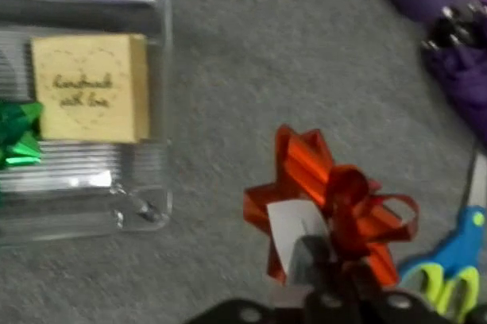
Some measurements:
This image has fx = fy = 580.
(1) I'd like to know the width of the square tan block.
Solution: 0.057m
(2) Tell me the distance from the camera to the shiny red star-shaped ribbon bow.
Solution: 0.153m
